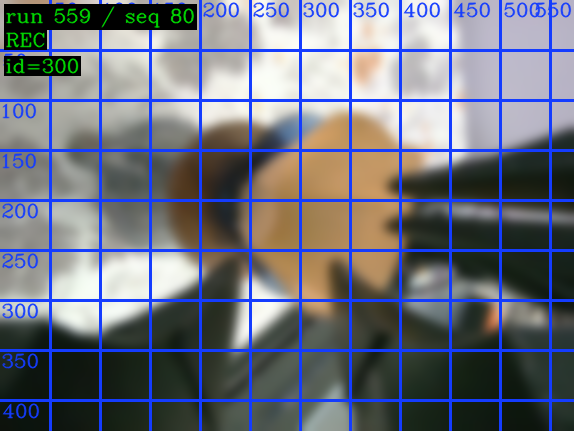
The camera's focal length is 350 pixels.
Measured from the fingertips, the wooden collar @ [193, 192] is 7.3 centimetres away.
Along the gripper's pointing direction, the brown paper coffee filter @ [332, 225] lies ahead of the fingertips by 3.3 centimetres.
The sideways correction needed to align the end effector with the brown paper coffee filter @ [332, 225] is 2.4 centimetres right.
